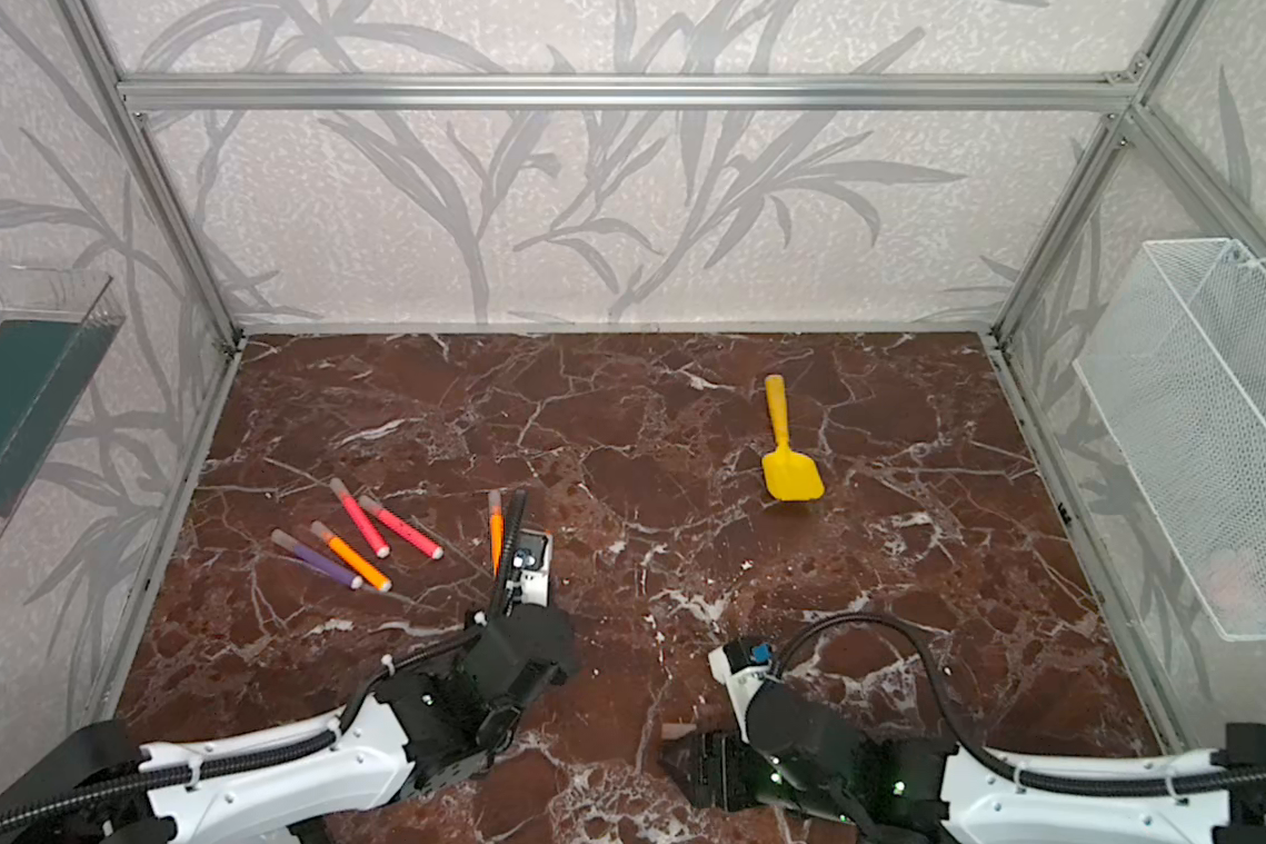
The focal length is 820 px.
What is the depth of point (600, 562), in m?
0.99
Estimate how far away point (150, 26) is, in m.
0.92
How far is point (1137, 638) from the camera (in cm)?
97.8
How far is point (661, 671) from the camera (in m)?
0.91
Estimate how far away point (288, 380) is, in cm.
118.1
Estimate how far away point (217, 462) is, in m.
1.09
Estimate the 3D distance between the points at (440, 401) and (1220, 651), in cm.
96.3
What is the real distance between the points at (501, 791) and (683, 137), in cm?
79.1
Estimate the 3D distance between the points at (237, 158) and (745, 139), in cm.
65.2
